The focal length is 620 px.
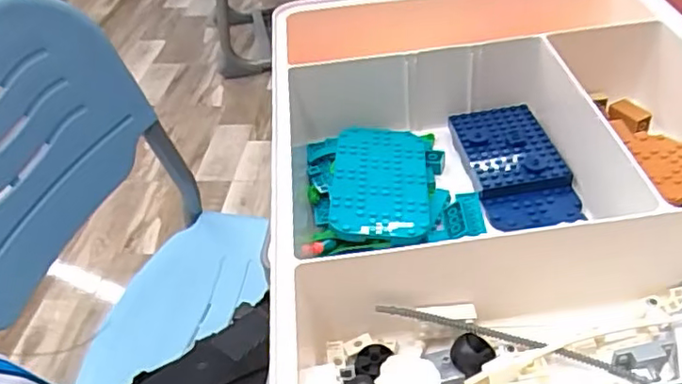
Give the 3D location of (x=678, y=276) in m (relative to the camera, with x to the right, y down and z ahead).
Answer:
(0.188, 0.047, 0.332)

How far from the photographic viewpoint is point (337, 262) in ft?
1.01

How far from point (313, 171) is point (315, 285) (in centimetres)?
15.1

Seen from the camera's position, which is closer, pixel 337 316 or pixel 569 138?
pixel 337 316

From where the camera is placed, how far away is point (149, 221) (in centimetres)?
144.9

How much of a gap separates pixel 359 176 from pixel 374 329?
126 millimetres

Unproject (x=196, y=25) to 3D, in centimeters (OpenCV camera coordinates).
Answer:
(-49.0, -56.1, 223.5)

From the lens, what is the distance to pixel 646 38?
471 mm

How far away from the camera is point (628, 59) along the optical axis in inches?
19.27

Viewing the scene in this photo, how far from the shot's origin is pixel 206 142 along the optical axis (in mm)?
1714

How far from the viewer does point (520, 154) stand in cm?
43.8

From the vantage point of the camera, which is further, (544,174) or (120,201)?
(120,201)

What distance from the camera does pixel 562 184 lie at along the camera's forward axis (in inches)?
16.44

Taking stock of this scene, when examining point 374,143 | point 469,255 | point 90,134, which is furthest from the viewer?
point 90,134

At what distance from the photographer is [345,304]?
0.33 m

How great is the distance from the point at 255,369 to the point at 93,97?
369 millimetres

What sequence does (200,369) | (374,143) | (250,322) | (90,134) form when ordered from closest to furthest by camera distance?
(374,143), (200,369), (250,322), (90,134)

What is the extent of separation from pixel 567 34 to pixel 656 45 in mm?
69

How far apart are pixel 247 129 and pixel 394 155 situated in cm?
126.9

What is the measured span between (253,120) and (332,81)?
1.28 meters

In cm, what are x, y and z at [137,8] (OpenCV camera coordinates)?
(-75.9, -68.1, 246.5)

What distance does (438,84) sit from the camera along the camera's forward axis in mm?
486

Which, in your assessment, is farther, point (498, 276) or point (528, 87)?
point (528, 87)
